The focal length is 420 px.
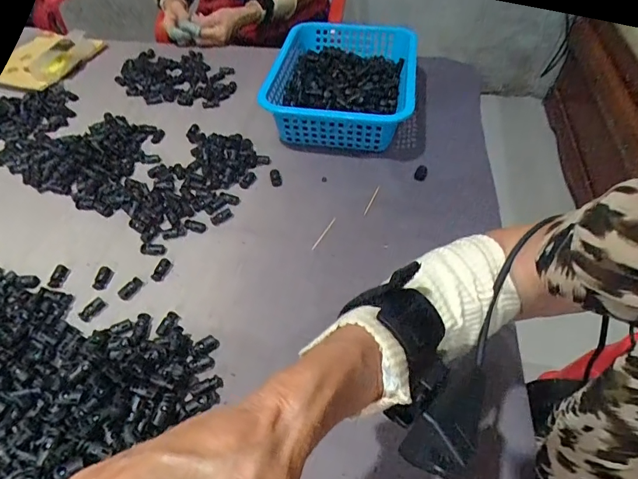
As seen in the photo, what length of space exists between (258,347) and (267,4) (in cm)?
78.3

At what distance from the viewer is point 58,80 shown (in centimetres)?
76.9

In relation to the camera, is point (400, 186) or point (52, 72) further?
point (52, 72)

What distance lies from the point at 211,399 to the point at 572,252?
318mm

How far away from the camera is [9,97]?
747mm

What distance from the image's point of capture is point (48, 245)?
0.519m

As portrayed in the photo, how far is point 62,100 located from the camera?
0.748 meters

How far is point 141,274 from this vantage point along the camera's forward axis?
0.491m

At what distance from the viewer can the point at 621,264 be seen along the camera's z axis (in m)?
0.218

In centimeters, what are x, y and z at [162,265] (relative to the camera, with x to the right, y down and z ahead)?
(-18.3, 3.0, 49.9)

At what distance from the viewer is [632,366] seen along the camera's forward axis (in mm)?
229

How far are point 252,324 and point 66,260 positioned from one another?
0.243m

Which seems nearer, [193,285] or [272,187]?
[193,285]

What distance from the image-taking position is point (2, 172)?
24.37 inches

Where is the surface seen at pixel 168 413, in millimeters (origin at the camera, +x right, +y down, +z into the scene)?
(-132, 153, 373)

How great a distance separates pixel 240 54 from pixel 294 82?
0.709ft

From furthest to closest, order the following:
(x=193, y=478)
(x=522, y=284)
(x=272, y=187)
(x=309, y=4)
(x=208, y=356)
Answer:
1. (x=309, y=4)
2. (x=272, y=187)
3. (x=208, y=356)
4. (x=522, y=284)
5. (x=193, y=478)

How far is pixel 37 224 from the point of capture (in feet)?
1.794

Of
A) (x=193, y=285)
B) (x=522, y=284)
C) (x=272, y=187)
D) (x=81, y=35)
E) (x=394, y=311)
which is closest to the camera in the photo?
(x=394, y=311)

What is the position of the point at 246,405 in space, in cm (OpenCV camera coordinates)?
(-2.8, 6.4, 16.6)

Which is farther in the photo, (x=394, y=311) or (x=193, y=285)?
(x=193, y=285)

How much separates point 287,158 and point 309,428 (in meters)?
0.515

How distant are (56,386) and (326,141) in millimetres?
449
